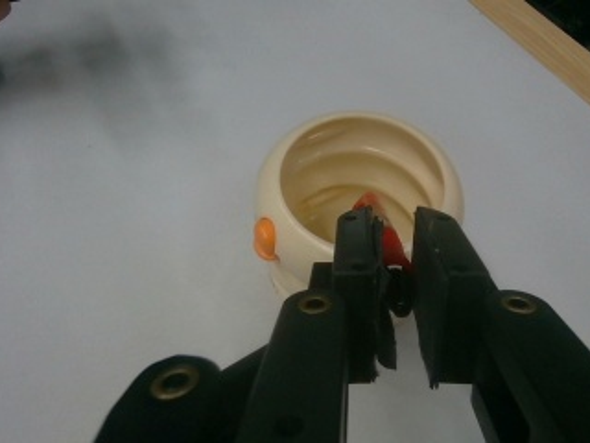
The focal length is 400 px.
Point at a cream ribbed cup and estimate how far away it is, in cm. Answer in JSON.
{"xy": [308, 198], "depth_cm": 22.9}
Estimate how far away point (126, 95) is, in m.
0.337
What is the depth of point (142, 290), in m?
0.252
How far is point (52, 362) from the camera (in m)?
0.226
